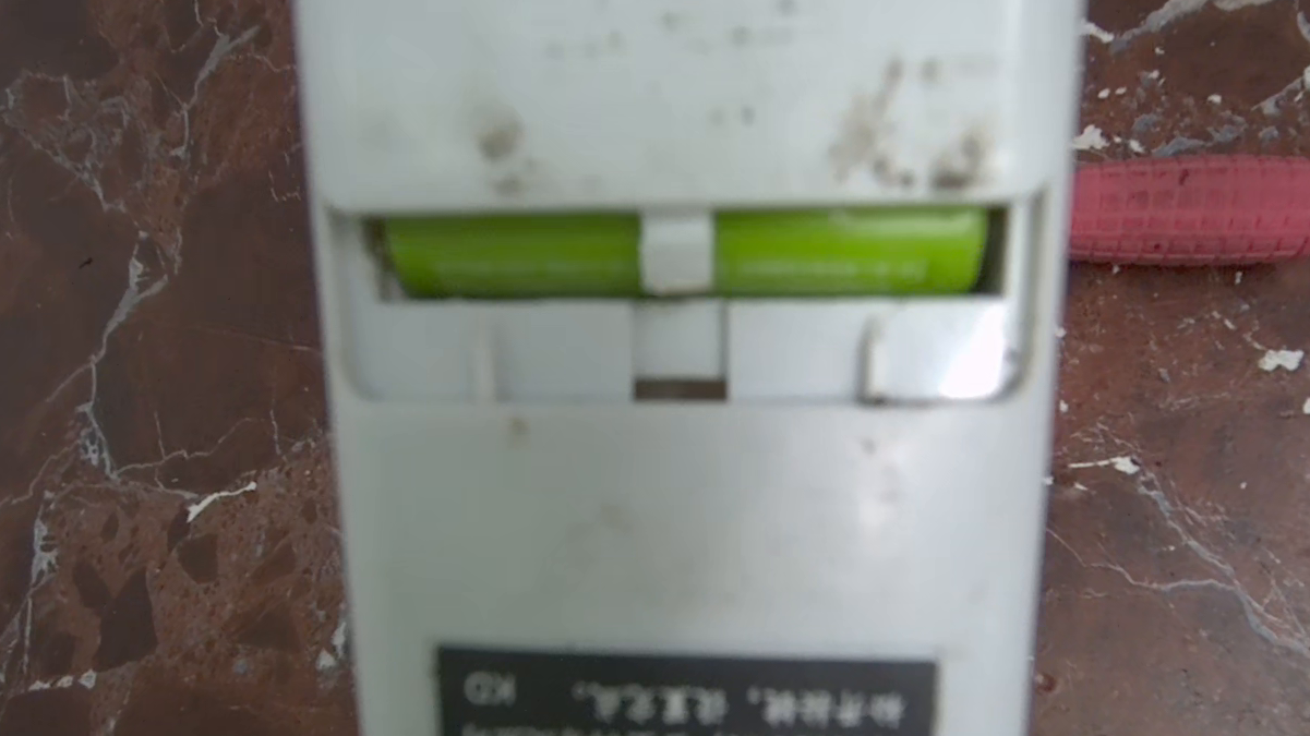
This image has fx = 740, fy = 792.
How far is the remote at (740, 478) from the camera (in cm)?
5.3
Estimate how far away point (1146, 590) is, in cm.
17.0
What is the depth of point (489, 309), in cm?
5.1
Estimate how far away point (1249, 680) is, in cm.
16.3
